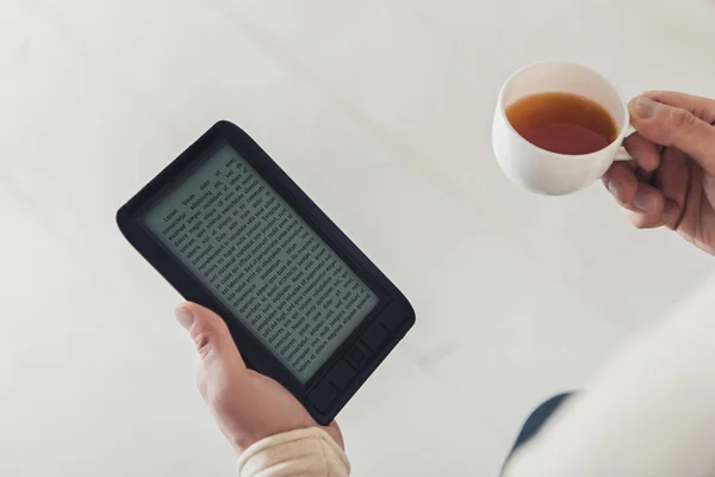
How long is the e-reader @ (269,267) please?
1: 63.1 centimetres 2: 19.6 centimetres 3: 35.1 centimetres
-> 2
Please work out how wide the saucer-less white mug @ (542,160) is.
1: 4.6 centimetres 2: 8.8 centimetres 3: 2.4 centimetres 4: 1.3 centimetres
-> 2
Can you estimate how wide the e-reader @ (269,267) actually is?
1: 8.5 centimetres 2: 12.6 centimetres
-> 2
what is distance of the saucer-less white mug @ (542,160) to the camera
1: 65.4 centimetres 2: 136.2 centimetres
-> 1
